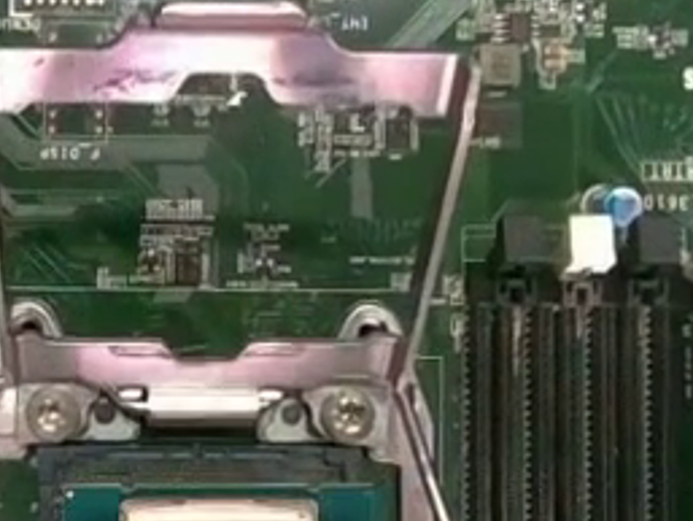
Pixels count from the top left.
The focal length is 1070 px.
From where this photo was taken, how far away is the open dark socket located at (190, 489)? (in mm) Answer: 152 mm from the camera.
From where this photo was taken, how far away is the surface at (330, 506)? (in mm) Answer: 156 mm from the camera.
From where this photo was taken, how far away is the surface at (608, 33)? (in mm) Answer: 188 mm from the camera.
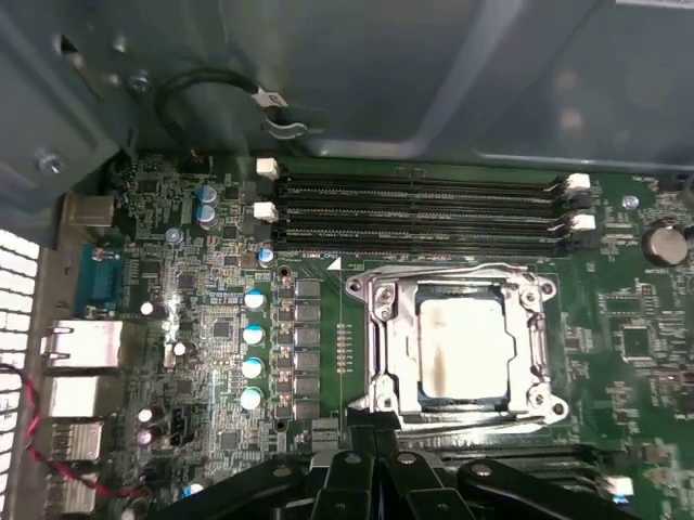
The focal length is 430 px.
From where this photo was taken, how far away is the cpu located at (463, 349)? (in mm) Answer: 192 mm from the camera.
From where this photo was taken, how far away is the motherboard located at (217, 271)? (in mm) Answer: 195 mm from the camera.
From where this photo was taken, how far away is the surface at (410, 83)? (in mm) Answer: 163 mm from the camera.
